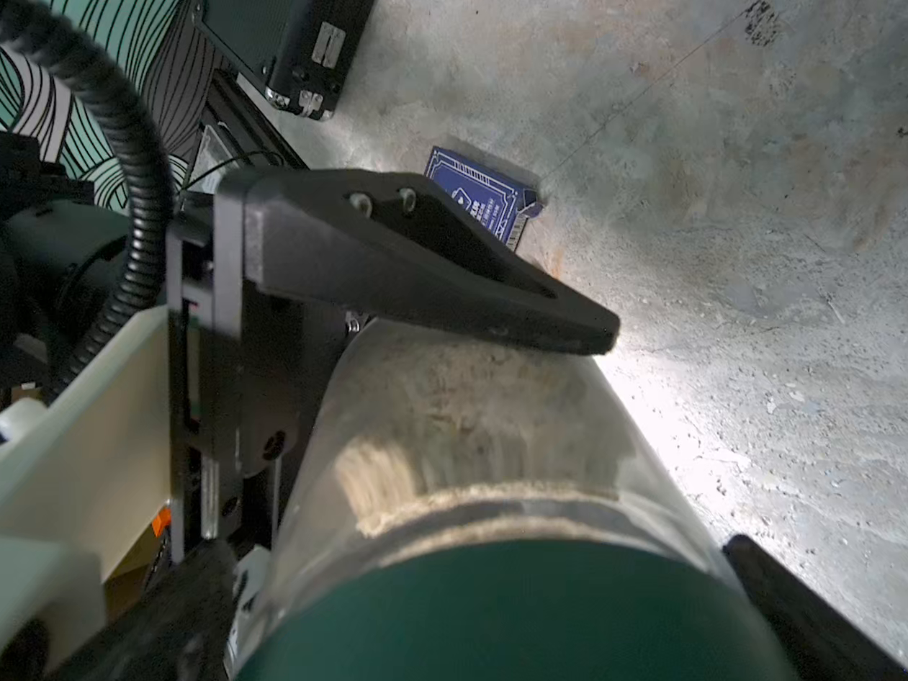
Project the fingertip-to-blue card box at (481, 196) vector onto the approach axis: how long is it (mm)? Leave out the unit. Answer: 268
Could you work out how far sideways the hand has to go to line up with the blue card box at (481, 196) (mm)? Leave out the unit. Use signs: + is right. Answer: 10
